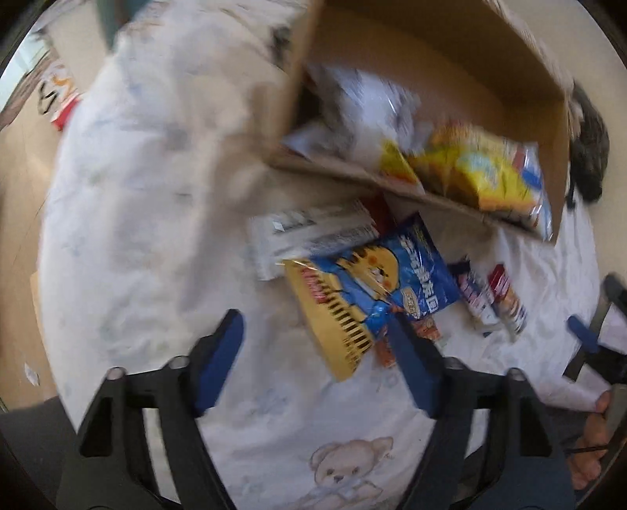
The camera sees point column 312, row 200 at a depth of 17.2 centimetres.
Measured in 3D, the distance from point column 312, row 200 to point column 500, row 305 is 22.6 centimetres.
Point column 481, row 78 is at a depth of 17.9 centimetres.
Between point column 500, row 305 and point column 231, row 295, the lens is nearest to point column 231, row 295.
